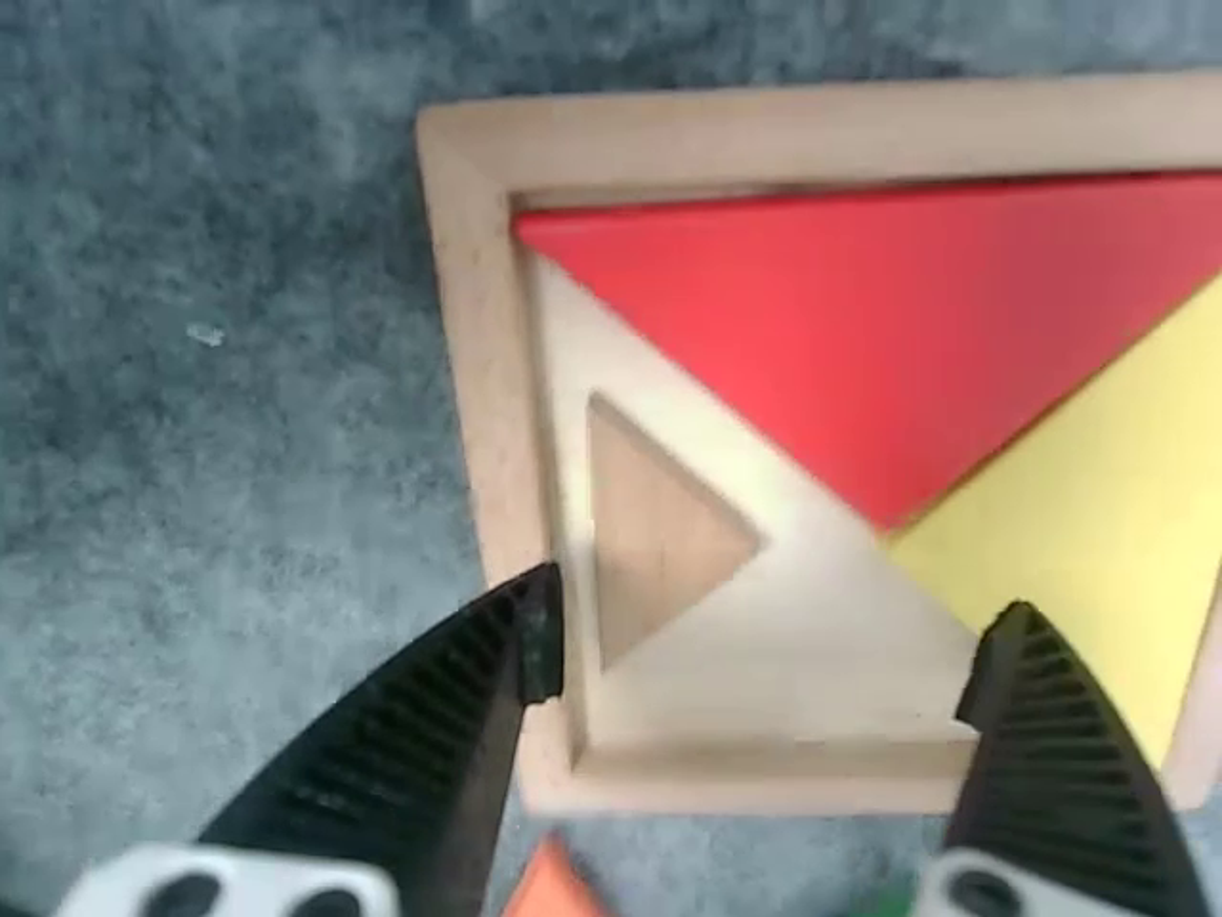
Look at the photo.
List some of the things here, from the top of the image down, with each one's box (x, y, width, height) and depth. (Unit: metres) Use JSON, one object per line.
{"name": "wooden puzzle tray", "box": [418, 73, 804, 741], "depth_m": 0.118}
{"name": "red triangle block", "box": [516, 174, 706, 353], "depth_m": 0.114}
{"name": "yellow triangle block", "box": [890, 279, 332, 485], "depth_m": 0.126}
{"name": "yellow triangle block", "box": [588, 395, 172, 272], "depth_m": 0.140}

